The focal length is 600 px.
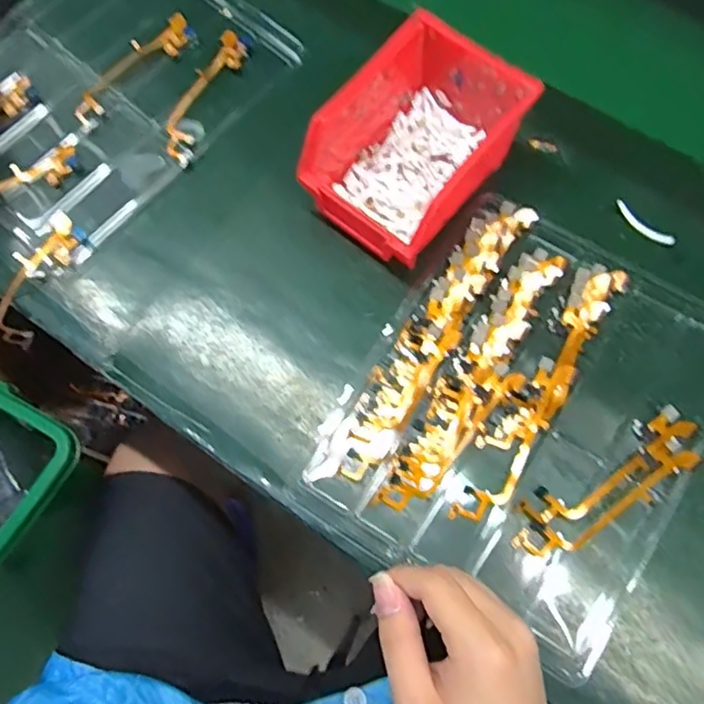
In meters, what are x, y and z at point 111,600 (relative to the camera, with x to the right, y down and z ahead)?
(-0.247, 0.256, 0.596)

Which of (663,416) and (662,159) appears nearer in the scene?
(663,416)

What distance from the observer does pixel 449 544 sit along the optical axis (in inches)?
15.19

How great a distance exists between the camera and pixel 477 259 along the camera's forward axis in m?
0.448

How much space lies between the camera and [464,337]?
0.428 m

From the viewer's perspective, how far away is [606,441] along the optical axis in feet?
1.323

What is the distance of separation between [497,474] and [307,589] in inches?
31.18

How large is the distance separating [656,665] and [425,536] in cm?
16.0

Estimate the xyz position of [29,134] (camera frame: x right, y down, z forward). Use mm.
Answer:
(-269, -179, 514)

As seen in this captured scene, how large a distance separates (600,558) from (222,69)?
47.7cm

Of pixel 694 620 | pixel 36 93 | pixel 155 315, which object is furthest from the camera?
pixel 36 93

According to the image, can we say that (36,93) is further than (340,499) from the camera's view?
Yes

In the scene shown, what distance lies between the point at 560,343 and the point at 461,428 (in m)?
0.095

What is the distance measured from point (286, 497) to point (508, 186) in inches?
11.74

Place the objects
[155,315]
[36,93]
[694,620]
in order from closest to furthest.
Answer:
[694,620] → [155,315] → [36,93]

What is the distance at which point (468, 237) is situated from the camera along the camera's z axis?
0.453 metres

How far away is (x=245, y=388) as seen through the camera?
431 mm

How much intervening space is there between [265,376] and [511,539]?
20.2 centimetres

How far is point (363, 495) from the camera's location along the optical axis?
0.398 metres

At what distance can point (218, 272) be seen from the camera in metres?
0.473

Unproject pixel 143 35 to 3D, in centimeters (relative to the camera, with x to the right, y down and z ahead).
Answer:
(-18.1, -27.1, 54.4)

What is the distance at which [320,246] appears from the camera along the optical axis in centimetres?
47.0

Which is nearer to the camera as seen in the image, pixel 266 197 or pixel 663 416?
pixel 663 416
